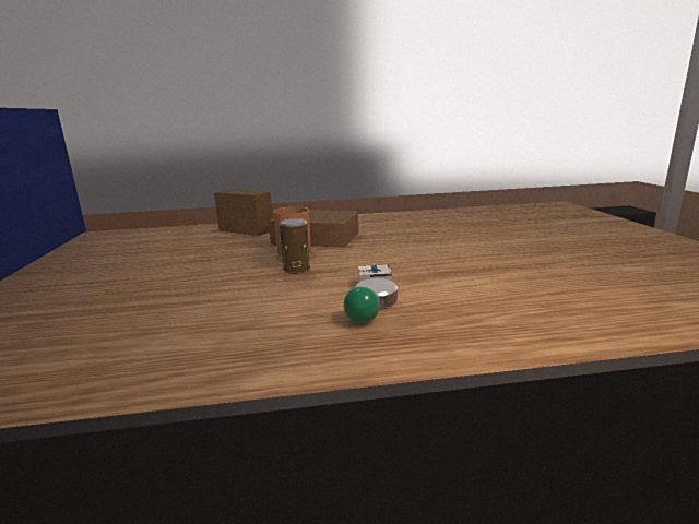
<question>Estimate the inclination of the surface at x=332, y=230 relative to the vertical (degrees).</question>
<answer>0°</answer>
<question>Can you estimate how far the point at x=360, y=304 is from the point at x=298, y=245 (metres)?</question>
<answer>0.32 m</answer>
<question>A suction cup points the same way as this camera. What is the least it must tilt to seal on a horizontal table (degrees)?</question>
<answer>71°</answer>
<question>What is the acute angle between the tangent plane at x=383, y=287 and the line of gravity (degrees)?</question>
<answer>88°</answer>
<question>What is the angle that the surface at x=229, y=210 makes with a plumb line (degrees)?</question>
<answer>0°</answer>
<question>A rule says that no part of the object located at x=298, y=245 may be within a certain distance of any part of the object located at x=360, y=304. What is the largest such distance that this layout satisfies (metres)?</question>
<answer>0.26 m</answer>
